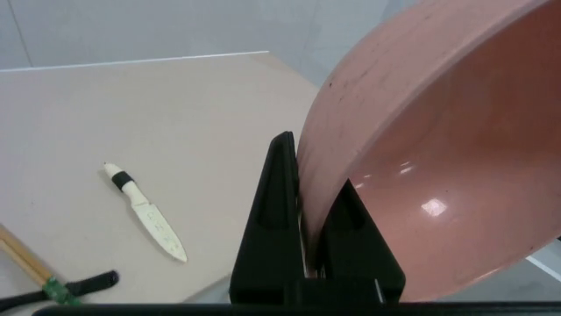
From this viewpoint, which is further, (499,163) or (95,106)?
(95,106)

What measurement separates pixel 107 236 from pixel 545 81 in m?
0.418

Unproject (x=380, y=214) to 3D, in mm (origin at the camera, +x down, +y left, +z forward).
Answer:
(28, -53, 151)

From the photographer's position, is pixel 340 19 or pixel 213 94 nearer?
pixel 213 94

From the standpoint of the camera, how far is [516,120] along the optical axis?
13.0 centimetres

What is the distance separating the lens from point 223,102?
636 millimetres

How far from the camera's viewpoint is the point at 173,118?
0.552 m

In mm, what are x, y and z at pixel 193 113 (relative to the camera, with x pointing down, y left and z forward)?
(-97, 175, 580)

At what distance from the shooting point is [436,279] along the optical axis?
0.144m

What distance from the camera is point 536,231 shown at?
13.1 cm

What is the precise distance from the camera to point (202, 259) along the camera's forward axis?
14.21 inches

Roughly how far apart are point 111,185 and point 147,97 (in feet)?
0.793

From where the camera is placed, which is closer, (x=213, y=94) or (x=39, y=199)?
(x=39, y=199)

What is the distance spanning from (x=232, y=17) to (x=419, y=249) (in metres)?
0.743

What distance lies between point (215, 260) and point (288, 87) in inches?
20.82

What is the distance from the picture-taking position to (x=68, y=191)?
384 mm

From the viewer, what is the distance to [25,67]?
533 mm
